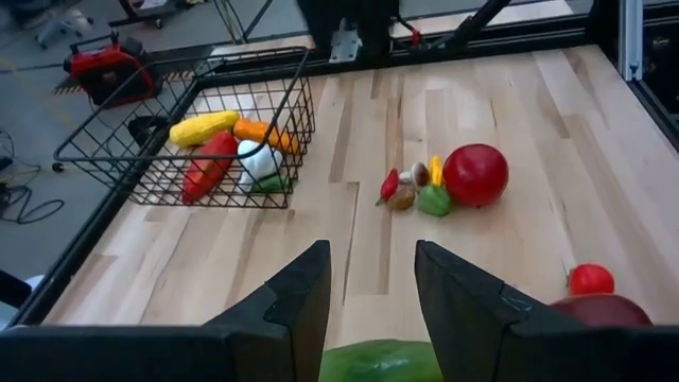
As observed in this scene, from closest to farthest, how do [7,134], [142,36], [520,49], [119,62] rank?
[520,49] → [119,62] → [7,134] → [142,36]

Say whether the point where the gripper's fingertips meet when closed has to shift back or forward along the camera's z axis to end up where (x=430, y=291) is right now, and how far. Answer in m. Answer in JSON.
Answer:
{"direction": "back", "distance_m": 0.019}

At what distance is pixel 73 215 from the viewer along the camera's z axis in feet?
6.209

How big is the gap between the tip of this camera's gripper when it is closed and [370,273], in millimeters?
260

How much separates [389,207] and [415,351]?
17.6cm

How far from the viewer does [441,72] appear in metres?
0.579

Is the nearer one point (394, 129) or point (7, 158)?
point (394, 129)

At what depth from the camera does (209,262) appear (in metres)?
0.411

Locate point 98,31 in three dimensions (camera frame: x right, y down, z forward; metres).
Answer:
(-2.608, -1.737, 3.625)

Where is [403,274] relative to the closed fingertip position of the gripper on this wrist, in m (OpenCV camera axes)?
(0.053, 0.063, 0.244)

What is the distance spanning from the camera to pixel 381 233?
15.37 inches

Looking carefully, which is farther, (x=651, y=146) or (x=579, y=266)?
(x=651, y=146)

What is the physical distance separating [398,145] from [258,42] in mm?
496

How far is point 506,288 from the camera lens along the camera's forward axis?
7.3 centimetres

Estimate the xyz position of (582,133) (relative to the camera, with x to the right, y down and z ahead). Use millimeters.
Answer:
(304, -77, 430)

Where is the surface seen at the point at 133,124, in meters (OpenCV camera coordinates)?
(-0.376, -0.125, 0.611)

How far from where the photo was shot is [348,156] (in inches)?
19.17

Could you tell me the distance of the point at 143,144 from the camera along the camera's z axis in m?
0.594

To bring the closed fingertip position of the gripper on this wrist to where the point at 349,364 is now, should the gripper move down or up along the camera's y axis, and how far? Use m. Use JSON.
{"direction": "down", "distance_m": 0.117}

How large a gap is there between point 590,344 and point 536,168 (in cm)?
42.4

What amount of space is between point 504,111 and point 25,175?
295.6 centimetres

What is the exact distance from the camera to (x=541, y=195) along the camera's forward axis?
0.382m

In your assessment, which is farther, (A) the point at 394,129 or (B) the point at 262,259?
(A) the point at 394,129

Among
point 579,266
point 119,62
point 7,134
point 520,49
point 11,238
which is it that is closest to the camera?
point 579,266

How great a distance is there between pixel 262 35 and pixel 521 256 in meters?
3.041

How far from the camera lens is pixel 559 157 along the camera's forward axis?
1.351 feet

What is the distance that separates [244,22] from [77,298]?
10.631ft
